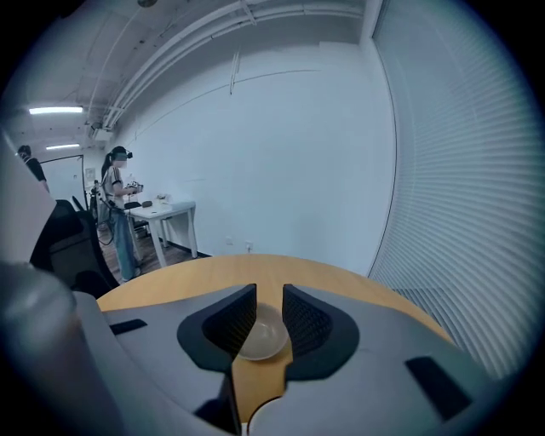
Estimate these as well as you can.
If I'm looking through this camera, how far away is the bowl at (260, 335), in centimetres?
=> About 20.2 centimetres.
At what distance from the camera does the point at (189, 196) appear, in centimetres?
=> About 138.0 centimetres.
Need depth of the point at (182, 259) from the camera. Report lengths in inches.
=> About 59.2 inches.
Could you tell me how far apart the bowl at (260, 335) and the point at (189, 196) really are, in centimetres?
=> About 159.5 centimetres.
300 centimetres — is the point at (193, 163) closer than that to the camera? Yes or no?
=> Yes.
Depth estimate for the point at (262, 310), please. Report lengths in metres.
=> About 0.255 metres.
